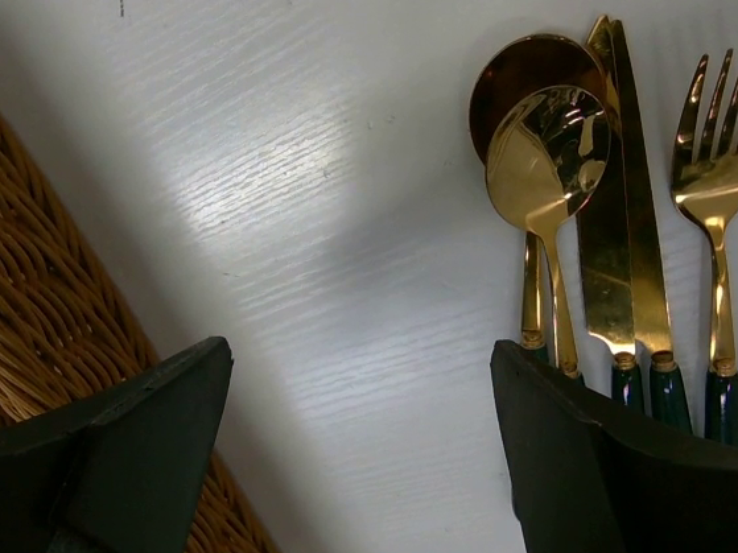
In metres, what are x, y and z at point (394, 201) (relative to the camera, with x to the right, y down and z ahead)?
(0.009, -0.026, 0.180)

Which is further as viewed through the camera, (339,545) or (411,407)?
(339,545)

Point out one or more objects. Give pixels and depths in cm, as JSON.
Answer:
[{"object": "tray wall", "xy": [24, 234], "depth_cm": 18.3}, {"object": "fork", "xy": [717, 195], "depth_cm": 15.8}]

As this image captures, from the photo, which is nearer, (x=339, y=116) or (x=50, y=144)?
(x=339, y=116)

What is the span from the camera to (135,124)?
0.18 metres

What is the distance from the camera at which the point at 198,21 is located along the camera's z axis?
0.17 meters

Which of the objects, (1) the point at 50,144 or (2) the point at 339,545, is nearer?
(1) the point at 50,144

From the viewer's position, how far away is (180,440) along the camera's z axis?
0.11 meters

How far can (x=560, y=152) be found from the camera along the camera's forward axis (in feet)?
0.45

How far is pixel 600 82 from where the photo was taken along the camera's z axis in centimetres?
14.7

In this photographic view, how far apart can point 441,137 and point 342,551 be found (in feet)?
0.64

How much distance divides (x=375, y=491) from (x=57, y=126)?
194mm

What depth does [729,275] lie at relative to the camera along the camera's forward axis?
0.557 ft

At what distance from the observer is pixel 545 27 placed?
0.15m

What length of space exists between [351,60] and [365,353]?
10.6 cm

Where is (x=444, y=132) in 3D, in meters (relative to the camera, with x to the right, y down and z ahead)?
(0.025, -0.047, 0.169)

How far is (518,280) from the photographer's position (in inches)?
7.19

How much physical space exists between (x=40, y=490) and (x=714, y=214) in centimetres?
18.4
